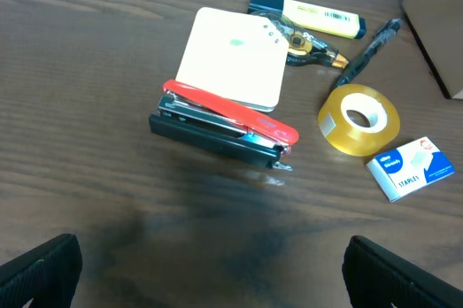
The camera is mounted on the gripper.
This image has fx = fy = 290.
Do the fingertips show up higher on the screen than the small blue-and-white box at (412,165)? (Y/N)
N

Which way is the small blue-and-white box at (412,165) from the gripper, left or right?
right

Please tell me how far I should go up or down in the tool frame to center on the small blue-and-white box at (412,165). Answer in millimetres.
down 26 millimetres

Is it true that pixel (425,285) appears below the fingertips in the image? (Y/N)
Y

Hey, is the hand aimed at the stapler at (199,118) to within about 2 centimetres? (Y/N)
Y

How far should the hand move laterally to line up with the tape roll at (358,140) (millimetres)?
right 106 millimetres

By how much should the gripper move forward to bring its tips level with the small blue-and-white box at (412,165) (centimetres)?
around 10.3 centimetres

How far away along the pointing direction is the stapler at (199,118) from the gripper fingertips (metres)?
around 0.116 metres

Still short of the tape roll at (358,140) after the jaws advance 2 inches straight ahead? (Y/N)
Y

